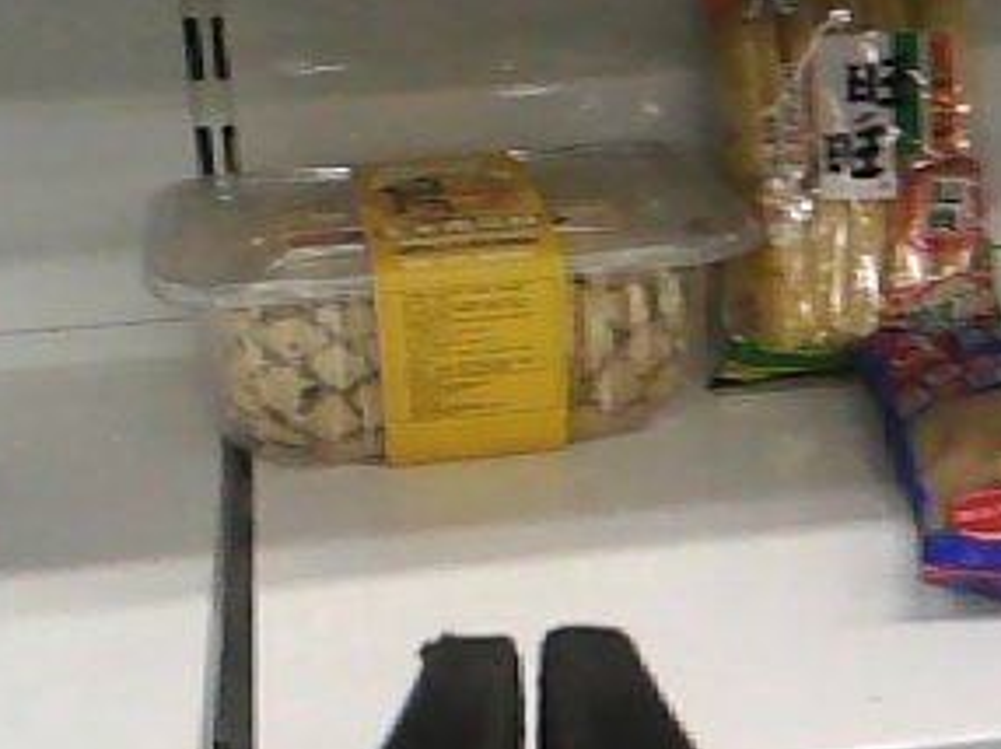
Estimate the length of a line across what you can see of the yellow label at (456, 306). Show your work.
Real span ≈ 7.3 cm
Opposite edges: (378, 315), (570, 294)
Apparent span = √((570 - 378)² + (315 - 294)²) = 193 px
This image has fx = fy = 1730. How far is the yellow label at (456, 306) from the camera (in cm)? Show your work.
Depth = focal length × real span / apparent span = 1730 × 7.3 / 193 = 65.4 cm
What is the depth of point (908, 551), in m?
0.610
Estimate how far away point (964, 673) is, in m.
0.536
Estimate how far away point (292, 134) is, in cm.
78.7
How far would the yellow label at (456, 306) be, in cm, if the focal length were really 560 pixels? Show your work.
Depth = focal length × real span / apparent span = 560 × 7.3 / 193 = 21.2 cm
